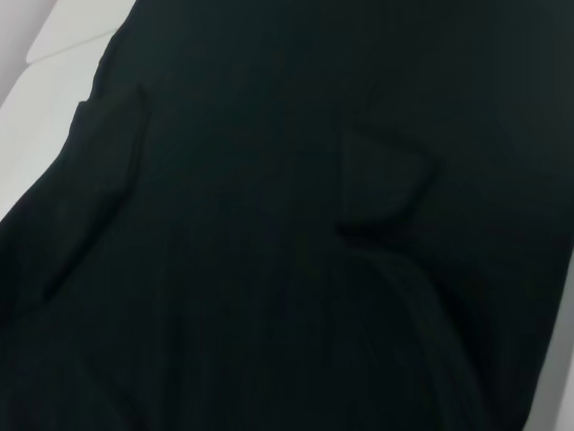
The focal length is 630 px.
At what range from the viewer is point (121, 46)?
611 mm

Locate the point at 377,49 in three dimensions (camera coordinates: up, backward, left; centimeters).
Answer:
(9.2, -35.5, -5.1)

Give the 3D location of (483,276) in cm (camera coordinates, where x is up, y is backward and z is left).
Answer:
(-2.3, -24.2, -7.5)

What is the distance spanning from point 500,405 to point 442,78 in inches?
6.27

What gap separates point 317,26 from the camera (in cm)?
40.9

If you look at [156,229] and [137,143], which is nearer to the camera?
[156,229]

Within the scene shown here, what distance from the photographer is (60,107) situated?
65.6 centimetres

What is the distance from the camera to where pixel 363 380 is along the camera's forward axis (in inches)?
10.02

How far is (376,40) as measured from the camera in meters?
0.36

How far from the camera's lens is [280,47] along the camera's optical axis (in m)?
0.42

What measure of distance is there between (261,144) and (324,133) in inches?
1.95

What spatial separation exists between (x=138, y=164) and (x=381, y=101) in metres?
0.21

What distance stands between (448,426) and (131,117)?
1.234 feet

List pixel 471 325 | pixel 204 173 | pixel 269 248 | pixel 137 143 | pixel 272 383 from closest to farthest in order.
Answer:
1. pixel 471 325
2. pixel 272 383
3. pixel 269 248
4. pixel 204 173
5. pixel 137 143

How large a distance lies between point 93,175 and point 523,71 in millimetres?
342

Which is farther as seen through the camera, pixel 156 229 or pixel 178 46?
pixel 178 46

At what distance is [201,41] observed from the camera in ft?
1.67

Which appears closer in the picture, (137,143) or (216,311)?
(216,311)

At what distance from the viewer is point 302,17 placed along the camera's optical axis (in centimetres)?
42.7

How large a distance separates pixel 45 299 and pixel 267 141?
0.21 meters

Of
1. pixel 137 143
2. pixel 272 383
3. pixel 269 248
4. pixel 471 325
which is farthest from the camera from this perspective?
pixel 137 143

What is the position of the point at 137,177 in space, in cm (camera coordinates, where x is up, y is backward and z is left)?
(2.8, -46.2, 10.9)

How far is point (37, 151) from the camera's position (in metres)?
0.64
